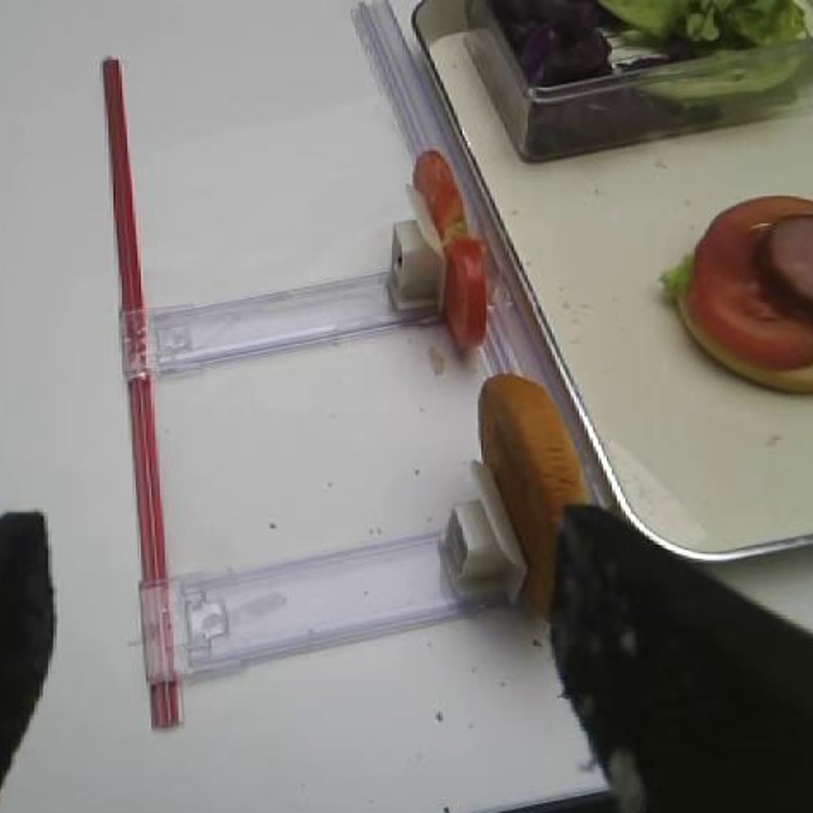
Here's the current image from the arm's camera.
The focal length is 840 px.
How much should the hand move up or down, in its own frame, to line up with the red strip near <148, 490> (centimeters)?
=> In the gripper's own frame, the vertical correction needed to align with the red strip near <148, 490> is 11.1 cm down.
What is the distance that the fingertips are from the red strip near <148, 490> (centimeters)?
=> The red strip near <148, 490> lies roughly 25.4 cm from the fingertips.
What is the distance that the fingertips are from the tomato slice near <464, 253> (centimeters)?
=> The tomato slice near <464, 253> lies roughly 25.3 cm from the fingertips.
